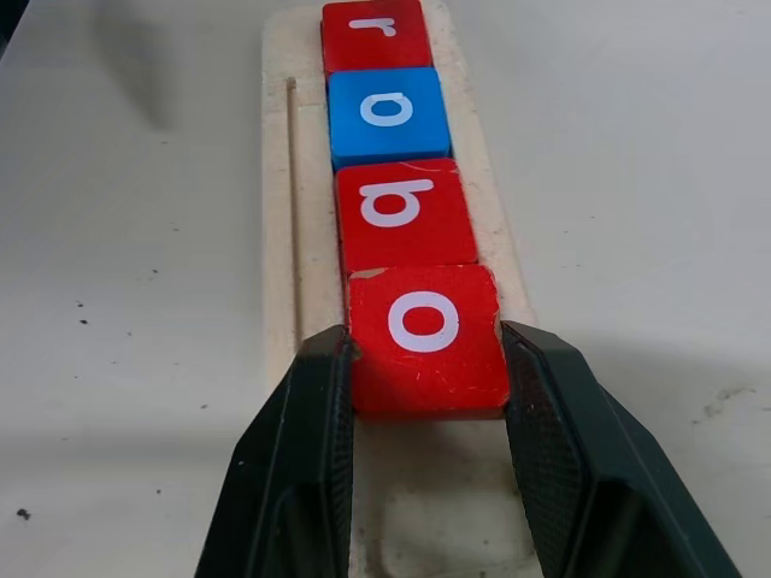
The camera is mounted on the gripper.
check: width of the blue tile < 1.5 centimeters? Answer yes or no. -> No
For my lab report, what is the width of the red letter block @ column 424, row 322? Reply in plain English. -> I'd estimate 2.7 centimeters.
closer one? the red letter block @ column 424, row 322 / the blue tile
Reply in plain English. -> The red letter block is nearer.
